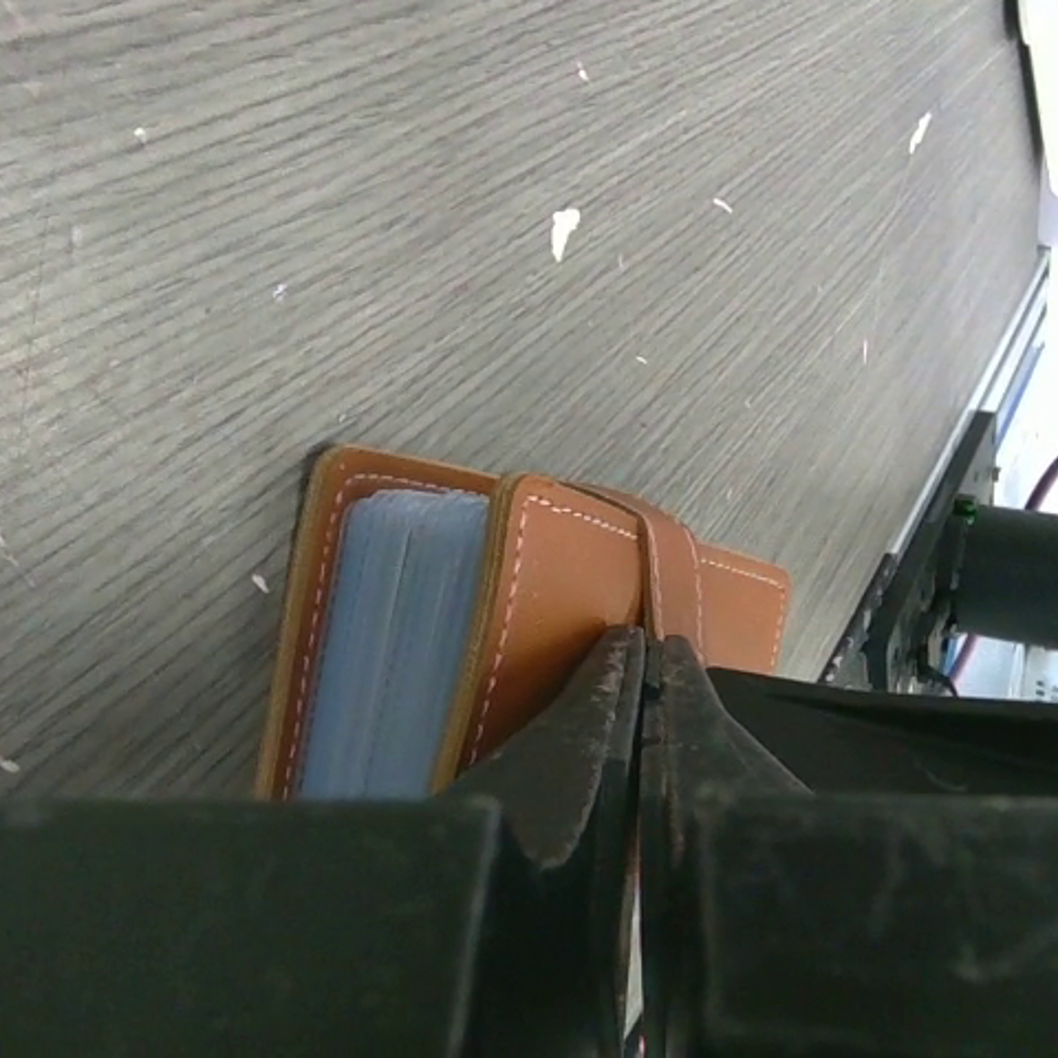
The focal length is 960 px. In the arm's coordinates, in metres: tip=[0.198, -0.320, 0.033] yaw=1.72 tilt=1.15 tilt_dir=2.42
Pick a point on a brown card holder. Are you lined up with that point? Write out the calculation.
Brown card holder: at (598, 563)
Where the gripper would land if lowered straight down: (624, 649)
Gap right in the image ≈ -0.010 m
Gap up in the image ≈ 0.017 m
Image right, in the arm's axes = (cos(yaw), sin(yaw)) = (cos(1.72), sin(1.72)) = (-0.149, 0.989)
Image up, in the arm's axes = (-sin(yaw), cos(yaw)) = (-0.989, -0.149)
Move = gap right · image right + gap up · image up = -0.010 · (-0.149, 0.989) + 0.017 · (-0.989, -0.149) = (-0.015, -0.012) m
New position = tip + move = (0.198, -0.320) + (-0.015, -0.012) = (0.183, -0.332) m
Length of the move = √((-0.015)² + (-0.012)²) = 0.019 m
Lined up (within 0.02 m)? 0.019 < 0.02, so yes
